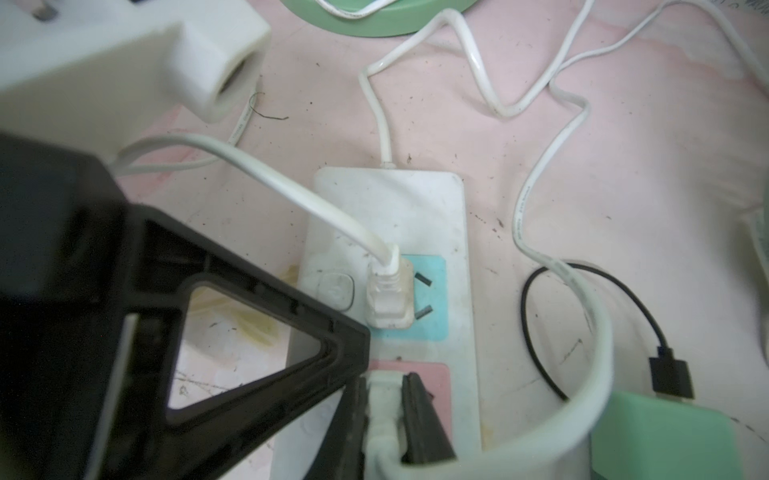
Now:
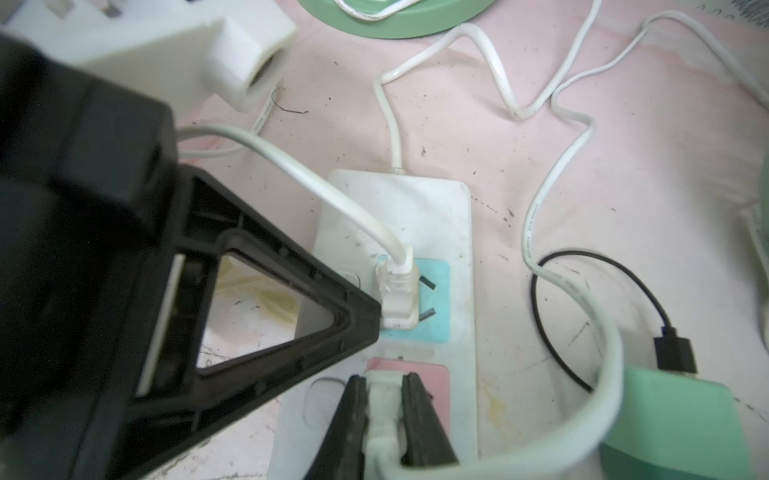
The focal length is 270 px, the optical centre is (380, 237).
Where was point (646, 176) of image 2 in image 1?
[644, 180]
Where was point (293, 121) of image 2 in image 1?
[273, 128]
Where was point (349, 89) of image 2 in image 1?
[332, 92]
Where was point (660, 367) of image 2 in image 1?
[655, 390]
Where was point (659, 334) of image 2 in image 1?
[654, 354]
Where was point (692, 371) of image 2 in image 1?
[689, 396]
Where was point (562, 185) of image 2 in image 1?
[555, 191]
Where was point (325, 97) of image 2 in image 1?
[306, 102]
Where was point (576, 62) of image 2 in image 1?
[571, 58]
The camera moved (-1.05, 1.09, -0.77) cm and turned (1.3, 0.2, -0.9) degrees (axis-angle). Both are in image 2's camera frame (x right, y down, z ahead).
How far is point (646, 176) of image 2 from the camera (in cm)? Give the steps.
Match in image 1: (644, 180)
Lens distortion: small
Without the rotation = (644, 180) rotated by (-1.3, -0.2, 0.9) degrees = (642, 191)
Shift in y = 191 - 176 = 15 px
Pixels from centre = 191 - 237 = -46 px
Depth = (focal length * move down - pixels from centre * move ahead) / shift = (270 * 1.09 - (-46) * (-0.77)) / 15 = (294.3 - 35.42) / 15 = 258.88 / 15 = 17.3 cm
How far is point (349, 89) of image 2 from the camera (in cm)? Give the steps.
Match in image 1: (332, 92)
Lens distortion: small, but non-square pixels can throw off triangulation
Depth by eye: about 20.2 cm
